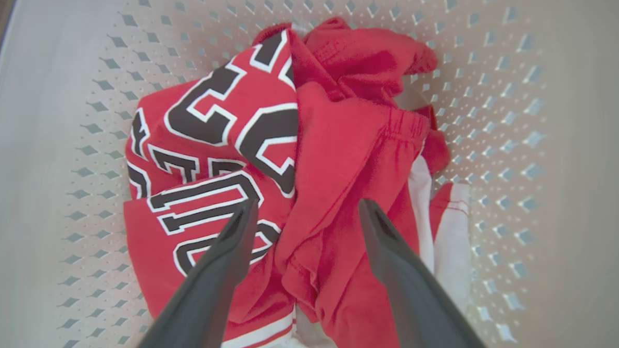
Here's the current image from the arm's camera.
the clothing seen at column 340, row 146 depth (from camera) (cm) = 12
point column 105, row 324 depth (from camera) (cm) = 15
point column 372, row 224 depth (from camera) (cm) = 9
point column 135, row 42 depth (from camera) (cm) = 14
